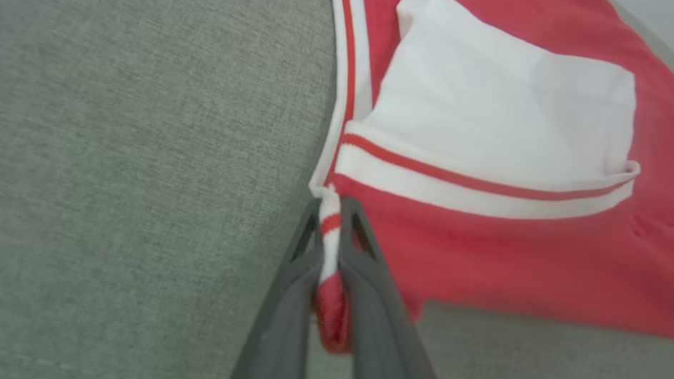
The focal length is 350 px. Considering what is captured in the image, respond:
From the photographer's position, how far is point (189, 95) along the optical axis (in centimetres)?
12.1

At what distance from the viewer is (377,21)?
0.166 metres

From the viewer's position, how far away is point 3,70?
0.100 metres

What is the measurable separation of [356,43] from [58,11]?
0.370 feet

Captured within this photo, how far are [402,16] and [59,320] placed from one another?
0.594ft

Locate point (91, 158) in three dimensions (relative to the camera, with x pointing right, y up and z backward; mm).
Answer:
(-77, 10, -104)

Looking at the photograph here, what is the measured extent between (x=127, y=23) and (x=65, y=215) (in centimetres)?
7.0

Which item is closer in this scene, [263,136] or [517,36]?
[263,136]

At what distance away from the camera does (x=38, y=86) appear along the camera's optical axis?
103 mm

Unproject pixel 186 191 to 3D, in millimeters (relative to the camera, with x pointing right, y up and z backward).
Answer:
(-50, -1, -113)

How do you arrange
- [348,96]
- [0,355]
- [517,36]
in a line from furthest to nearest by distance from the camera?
1. [517,36]
2. [348,96]
3. [0,355]

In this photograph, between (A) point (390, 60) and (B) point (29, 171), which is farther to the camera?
(A) point (390, 60)

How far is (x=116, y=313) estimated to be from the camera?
9.8cm

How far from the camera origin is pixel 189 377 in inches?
4.07

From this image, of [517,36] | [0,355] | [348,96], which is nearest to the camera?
[0,355]

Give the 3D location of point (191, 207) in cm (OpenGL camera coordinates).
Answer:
(-4.8, -0.6, -11.3)

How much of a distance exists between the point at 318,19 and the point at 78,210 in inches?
4.77

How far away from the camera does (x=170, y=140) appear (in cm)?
11.5

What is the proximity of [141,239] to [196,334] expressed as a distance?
3.5 centimetres

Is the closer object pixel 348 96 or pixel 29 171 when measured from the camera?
pixel 29 171

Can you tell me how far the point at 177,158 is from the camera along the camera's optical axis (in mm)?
115

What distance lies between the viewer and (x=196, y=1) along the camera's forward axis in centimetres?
13.2
